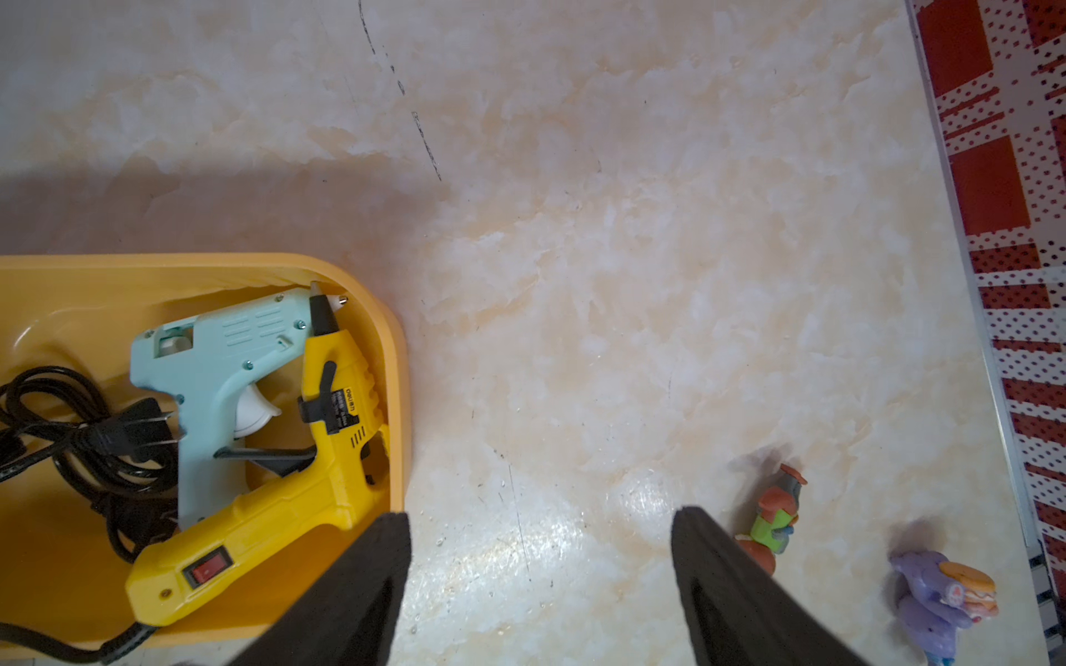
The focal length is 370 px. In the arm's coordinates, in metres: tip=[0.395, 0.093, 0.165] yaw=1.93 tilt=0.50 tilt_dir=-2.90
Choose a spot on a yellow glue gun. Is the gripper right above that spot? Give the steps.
Yellow glue gun: at (183, 572)
Spot straight below the gripper: (521, 417)
Error right in the picture: about -0.153 m
Error up in the picture: about -0.052 m
Picture right, in the arm's axes = (cos(yaw), sin(yaw)) = (cos(1.93), sin(1.93)) = (-0.352, 0.936)
Picture up, in the arm's axes = (-sin(yaw), cos(yaw)) = (-0.936, -0.352)
Move = error right * picture right + error up * picture up = -0.153 * (-0.352, 0.936) + (-0.052) * (-0.936, -0.352) = (0.103, -0.125) m
Goal = tip + move = (0.395, 0.093) + (0.103, -0.125) = (0.498, -0.032) m
Distance to move = sqrt(0.103^2 + (-0.125)^2) = 0.162 m
Lined up (within 0.02 m)? 0.162 >= 0.02, so no
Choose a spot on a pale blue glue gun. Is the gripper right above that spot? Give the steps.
Pale blue glue gun: at (205, 357)
Spot straight below the gripper: (521, 417)
Error right in the picture: about -0.175 m
Error up in the picture: about 0.038 m
Picture right, in the arm's axes = (cos(yaw), sin(yaw)) = (cos(1.93), sin(1.93)) = (-0.352, 0.936)
Picture up, in the arm's axes = (-sin(yaw), cos(yaw)) = (-0.936, -0.352)
Move = error right * picture right + error up * picture up = -0.175 * (-0.352, 0.936) + 0.038 * (-0.936, -0.352) = (0.026, -0.177) m
Goal = tip + move = (0.395, 0.093) + (0.026, -0.177) = (0.421, -0.084) m
Distance to move = sqrt(0.026^2 + (-0.177)^2) = 0.179 m
Lined up (within 0.02 m)? 0.179 >= 0.02, so no
